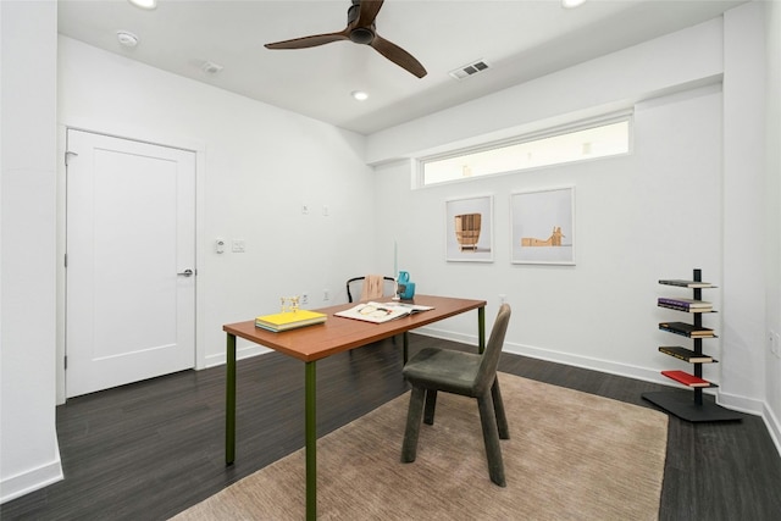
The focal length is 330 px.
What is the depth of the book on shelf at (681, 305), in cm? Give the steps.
Edge pixels: (657, 302), (713, 308)
Physical size ≈ 38.6 cm
Size in pixels = √((713 − 657)² + (308 − 302)²) = 56 px
Distance from the camera = focal length × physical size ÷ size in pixels = 330 × 38.6 ÷ 56 = 227.5 cm
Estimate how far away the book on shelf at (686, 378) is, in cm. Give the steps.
Edge pixels: (662, 370), (709, 387)
Physical size ≈ 34.3 cm
Size in pixels = √((709 − 662)² + (387 − 370)²) = 50 px
Distance from the camera = focal length × physical size ÷ size in pixels = 330 × 34.3 ÷ 50 = 226.4 cm
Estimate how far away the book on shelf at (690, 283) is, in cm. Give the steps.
Edge pixels: (658, 280), (716, 287)
Physical size ≈ 40.6 cm
Size in pixels = √((716 − 658)² + (287 − 280)²) = 58 px
Distance from the camera = focal length × physical size ÷ size in pixels = 330 × 40.6 ÷ 58 = 231.0 cm
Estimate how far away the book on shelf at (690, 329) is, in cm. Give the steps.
Edge pixels: (659, 324), (716, 337)
Physical size ≈ 40.6 cm
Size in pixels = √((716 − 659)² + (337 − 324)²) = 58 px
Distance from the camera = focal length × physical size ÷ size in pixels = 330 × 40.6 ÷ 58 = 231.0 cm
